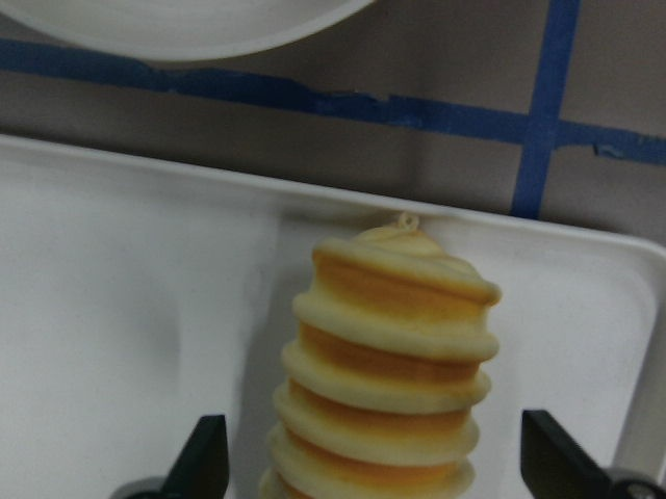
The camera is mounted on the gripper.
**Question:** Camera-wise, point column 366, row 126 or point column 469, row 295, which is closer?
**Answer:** Point column 469, row 295, by the look of it.

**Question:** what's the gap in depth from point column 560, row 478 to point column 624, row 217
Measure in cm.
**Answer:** Roughly 4.6 centimetres farther from the camera.

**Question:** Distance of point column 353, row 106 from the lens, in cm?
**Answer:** About 15.9 centimetres.

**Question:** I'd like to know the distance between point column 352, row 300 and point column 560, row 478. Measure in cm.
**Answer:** That's roughly 6.8 centimetres.

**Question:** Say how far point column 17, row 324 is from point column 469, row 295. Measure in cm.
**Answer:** Somewhere around 15.8 centimetres.

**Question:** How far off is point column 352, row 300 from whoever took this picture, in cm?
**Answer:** Point column 352, row 300 sits about 13.1 centimetres away.

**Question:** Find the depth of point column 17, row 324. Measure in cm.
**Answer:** Maybe 17.4 centimetres.

